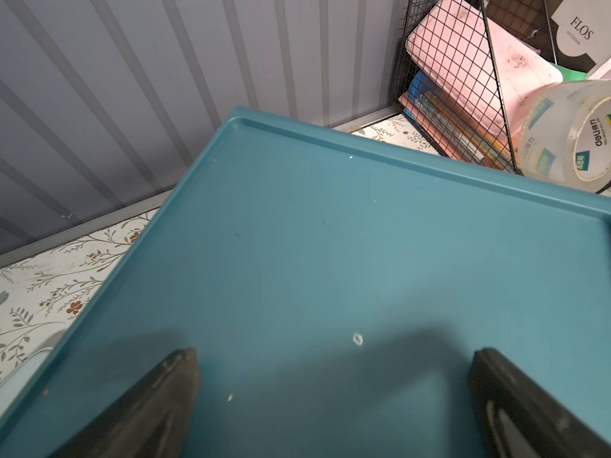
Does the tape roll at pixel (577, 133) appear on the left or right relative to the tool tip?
Right

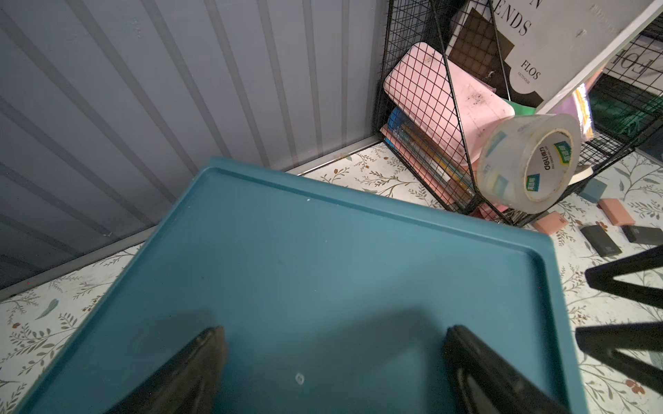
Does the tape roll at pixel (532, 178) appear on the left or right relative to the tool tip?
Right

